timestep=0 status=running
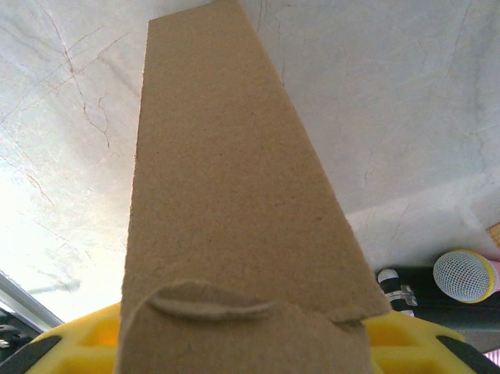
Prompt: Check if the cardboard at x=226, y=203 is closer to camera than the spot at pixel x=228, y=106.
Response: yes

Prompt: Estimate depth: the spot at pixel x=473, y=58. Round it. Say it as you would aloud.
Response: sixteen centimetres

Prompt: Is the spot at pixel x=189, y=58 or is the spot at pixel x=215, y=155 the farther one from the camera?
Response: the spot at pixel x=189, y=58

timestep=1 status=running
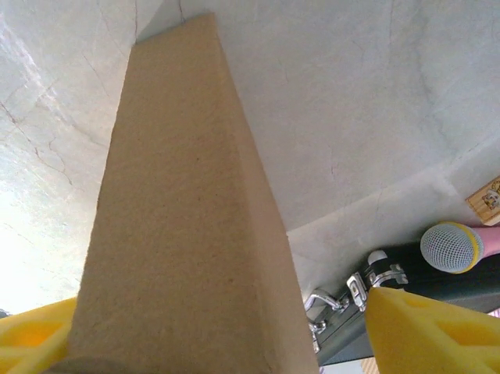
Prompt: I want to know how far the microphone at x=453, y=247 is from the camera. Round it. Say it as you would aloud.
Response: thirty centimetres

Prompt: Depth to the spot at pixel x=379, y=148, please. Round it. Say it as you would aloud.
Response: twenty-two centimetres

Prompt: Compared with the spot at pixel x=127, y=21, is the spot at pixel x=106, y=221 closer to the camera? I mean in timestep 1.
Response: yes

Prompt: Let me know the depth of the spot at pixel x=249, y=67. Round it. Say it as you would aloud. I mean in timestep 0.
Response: ten centimetres

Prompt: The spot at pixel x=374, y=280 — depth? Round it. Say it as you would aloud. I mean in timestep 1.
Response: thirty-three centimetres

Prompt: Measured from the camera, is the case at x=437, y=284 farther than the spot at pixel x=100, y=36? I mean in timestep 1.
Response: yes

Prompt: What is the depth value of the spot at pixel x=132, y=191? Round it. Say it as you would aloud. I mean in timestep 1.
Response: eight centimetres

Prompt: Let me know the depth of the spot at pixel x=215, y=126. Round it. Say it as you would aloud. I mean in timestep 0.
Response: eight centimetres

